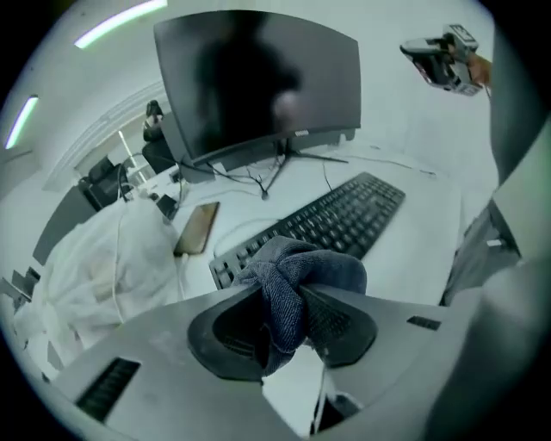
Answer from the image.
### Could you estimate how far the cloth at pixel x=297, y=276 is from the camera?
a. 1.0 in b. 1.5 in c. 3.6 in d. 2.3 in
c. 3.6 in

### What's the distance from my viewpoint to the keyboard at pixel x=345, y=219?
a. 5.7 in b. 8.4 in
b. 8.4 in

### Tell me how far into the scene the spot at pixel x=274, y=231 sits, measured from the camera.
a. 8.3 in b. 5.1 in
a. 8.3 in

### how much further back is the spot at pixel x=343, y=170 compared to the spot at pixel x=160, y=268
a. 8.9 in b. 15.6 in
a. 8.9 in

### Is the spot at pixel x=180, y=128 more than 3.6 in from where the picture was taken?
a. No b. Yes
b. Yes

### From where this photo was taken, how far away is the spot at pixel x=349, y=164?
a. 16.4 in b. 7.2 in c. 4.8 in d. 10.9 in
a. 16.4 in

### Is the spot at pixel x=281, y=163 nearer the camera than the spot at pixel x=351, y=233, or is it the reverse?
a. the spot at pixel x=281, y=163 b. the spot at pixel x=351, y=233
b. the spot at pixel x=351, y=233

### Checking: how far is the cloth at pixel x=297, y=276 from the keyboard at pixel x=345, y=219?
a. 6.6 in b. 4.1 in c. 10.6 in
a. 6.6 in

